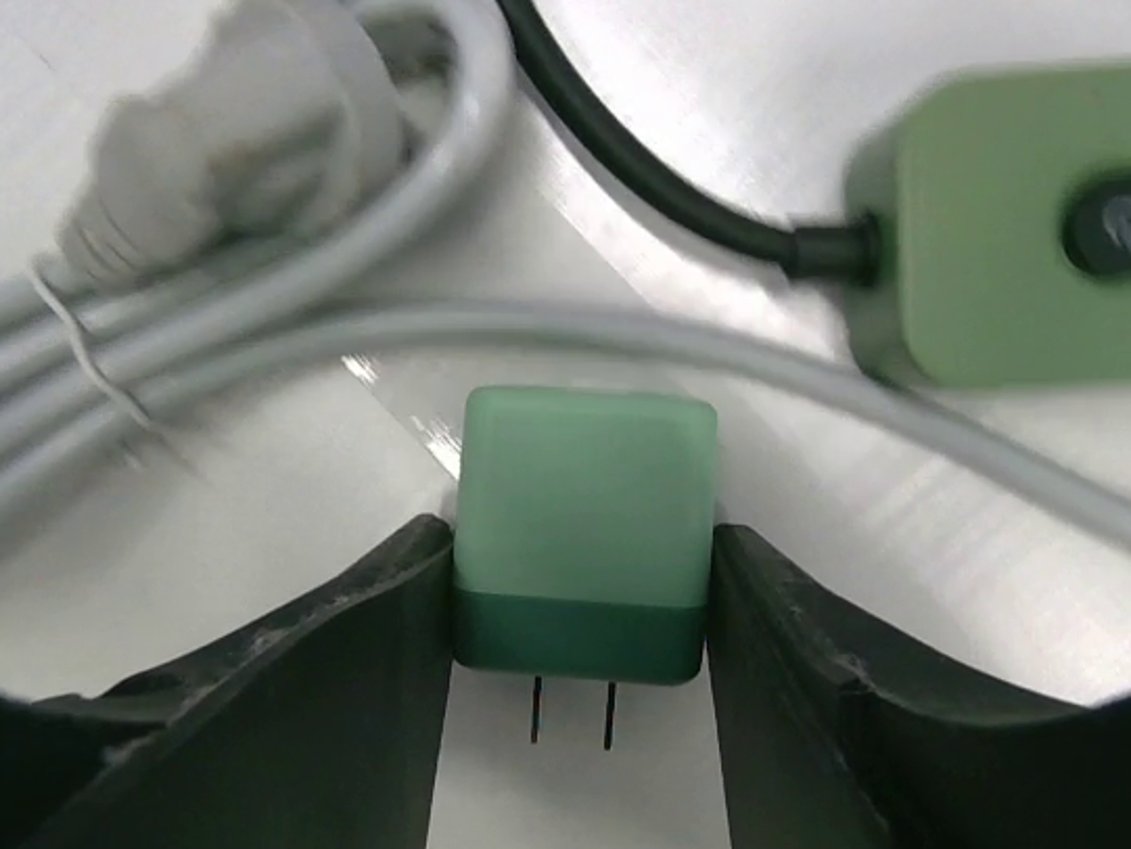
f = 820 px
Camera's view: is leftward or rightward the way to push the teal plug so it ends up touching the green power strip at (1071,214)?
Answer: rightward
If you pan a magnifier downward starting at the photo's top edge, which of the green power strip or the teal plug does it pass over first?
Answer: the green power strip
Does a push to the right in the image carry the green power strip toward or away from the teal plug?
Answer: away from
